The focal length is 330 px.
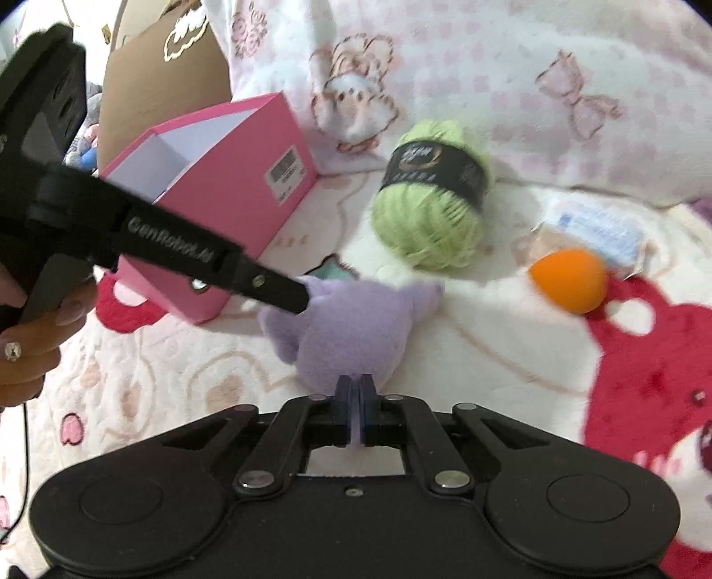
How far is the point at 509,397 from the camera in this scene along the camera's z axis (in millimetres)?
164

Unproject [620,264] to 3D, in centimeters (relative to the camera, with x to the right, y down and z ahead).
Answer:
(18.2, -3.0, 17.0)

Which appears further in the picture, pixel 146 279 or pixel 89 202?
pixel 146 279

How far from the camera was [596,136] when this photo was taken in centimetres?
18.5

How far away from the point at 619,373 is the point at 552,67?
0.231 meters

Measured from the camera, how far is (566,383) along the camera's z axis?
156 millimetres

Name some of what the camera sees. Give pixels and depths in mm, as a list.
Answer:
- purple plush toy (352, 330): 154 mm
- orange egg-shaped sponge (570, 281): 167 mm
- green yarn skein (434, 205): 183 mm
- pink box (232, 192): 245 mm
- cartoon-print blanket (467, 356): 186 mm

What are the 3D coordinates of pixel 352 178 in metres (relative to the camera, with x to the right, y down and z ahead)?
(-0.001, -0.130, 0.314)

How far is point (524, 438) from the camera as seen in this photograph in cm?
7.1

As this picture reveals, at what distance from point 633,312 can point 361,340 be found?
0.181 metres

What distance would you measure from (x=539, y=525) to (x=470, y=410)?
0.049m

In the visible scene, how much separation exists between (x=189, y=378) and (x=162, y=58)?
1.956 feet

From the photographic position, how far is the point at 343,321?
15.7 centimetres

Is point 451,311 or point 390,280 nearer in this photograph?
point 451,311

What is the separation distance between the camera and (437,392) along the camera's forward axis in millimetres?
180

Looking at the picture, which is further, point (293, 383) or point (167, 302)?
point (167, 302)

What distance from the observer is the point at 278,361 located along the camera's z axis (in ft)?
0.734

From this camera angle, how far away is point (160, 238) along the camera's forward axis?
0.092 m
